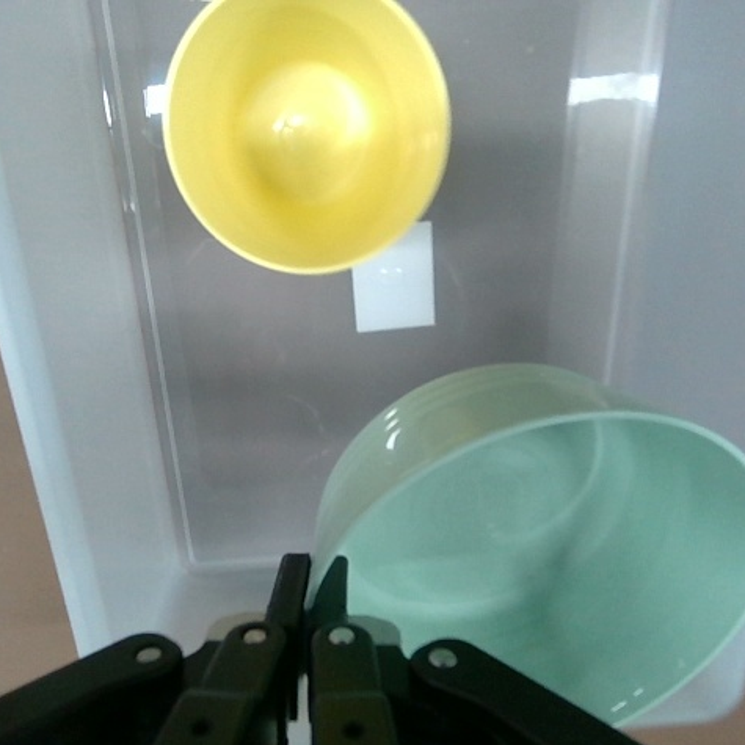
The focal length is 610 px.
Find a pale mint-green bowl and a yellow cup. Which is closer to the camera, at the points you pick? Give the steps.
Pale mint-green bowl: pixel (523, 513), depth ≈ 19.3 cm
Yellow cup: pixel (306, 124), depth ≈ 23.8 cm
Depths: 19.3 < 23.8
Closer: pale mint-green bowl
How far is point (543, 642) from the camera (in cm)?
18.9
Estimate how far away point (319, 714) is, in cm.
8.9
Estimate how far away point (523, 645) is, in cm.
19.2
